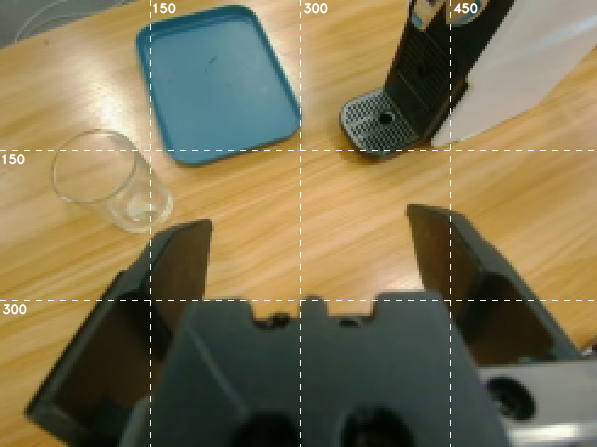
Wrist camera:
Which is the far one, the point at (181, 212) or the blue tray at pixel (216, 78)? The blue tray at pixel (216, 78)
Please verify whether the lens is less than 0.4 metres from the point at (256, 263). Yes
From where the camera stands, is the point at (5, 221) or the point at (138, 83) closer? The point at (5, 221)
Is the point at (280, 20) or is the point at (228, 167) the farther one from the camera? The point at (280, 20)
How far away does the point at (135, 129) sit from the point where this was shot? Approximately 0.338 metres
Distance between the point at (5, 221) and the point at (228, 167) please Approximately 0.252 metres
